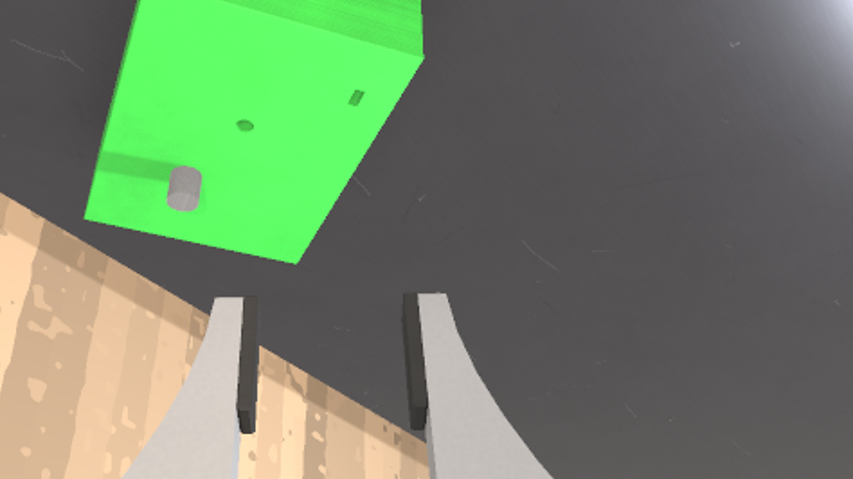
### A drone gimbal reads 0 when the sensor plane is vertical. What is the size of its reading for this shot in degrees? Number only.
34

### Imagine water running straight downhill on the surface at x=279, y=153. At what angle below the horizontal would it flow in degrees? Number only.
0

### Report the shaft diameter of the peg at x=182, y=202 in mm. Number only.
15

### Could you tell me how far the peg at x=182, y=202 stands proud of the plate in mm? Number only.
16

